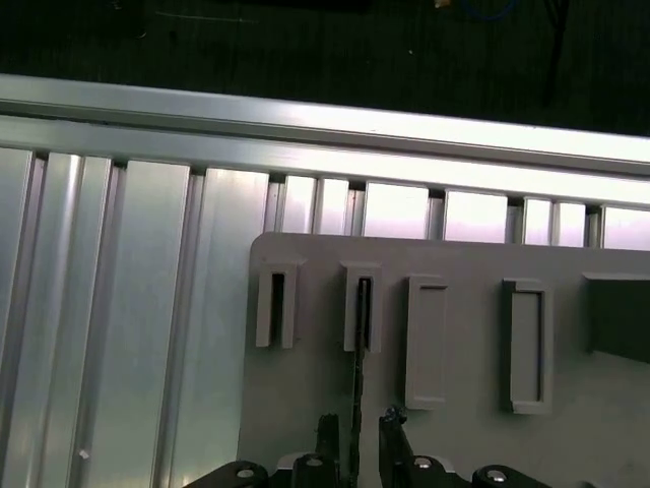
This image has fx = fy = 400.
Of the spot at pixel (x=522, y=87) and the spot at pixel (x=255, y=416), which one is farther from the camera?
The spot at pixel (x=522, y=87) is the more distant one.
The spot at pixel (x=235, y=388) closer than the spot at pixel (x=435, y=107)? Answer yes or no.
Yes
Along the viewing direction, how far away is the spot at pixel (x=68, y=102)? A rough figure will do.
The spot at pixel (x=68, y=102) sits about 19 cm away.
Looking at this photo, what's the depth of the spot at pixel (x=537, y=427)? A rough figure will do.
It's about 19 cm away.
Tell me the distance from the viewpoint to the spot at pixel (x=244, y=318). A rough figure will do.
19 cm, roughly.
